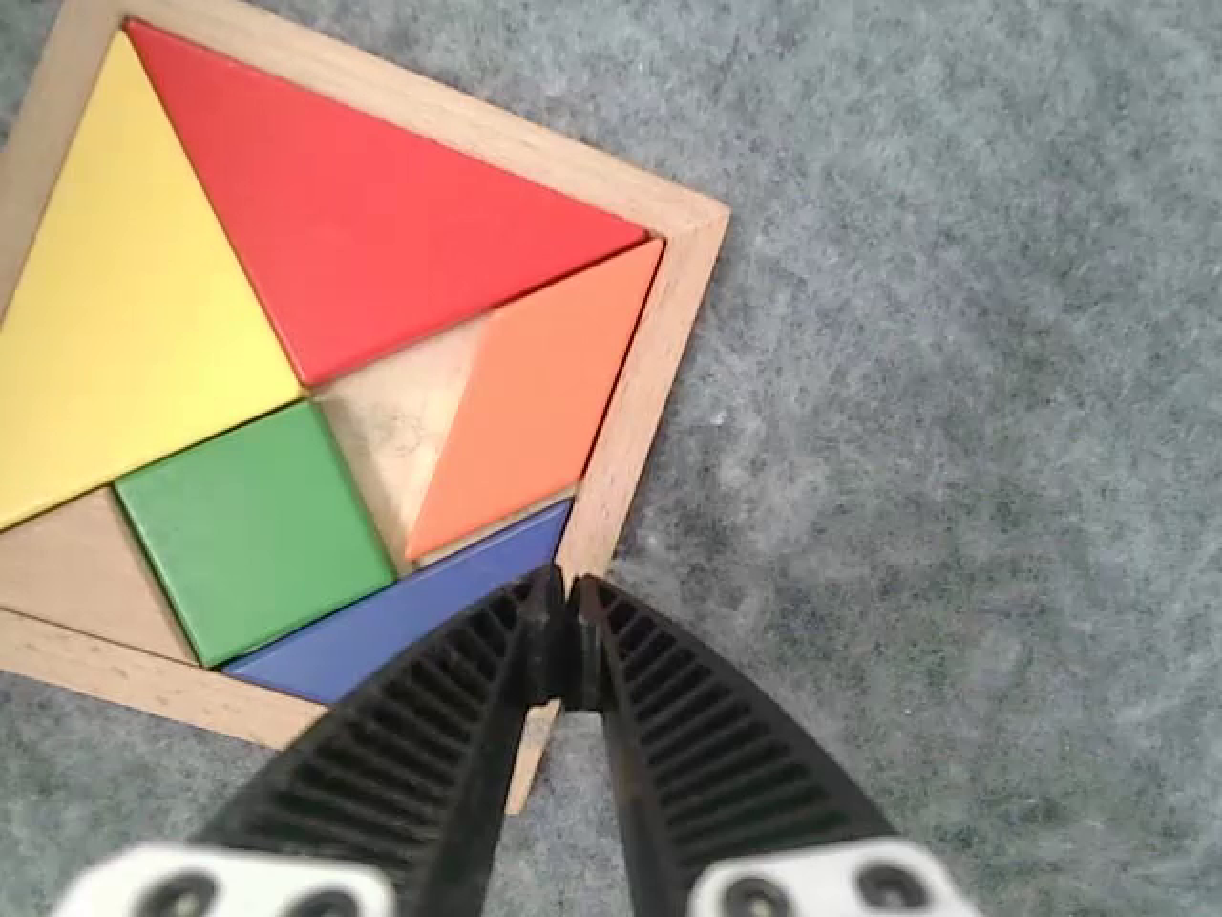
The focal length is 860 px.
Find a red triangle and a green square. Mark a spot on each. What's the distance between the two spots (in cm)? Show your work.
Red triangle: at (375, 237), depth ≈ 15.3 cm
Green square: at (252, 524), depth ≈ 15.0 cm
Gap in the image plane ≈ 5.4 cm
Depth gap = 15.3 − 15.0 = 0.3 cm
Total distance = √(gap in the image plane² + depth gap²) = √(5.4² + 0.3²) = 5.4 cm
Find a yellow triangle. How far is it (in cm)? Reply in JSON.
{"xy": [138, 339], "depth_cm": 14.7}
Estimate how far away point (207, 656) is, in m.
0.149
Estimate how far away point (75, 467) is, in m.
0.145
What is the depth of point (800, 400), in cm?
17.5
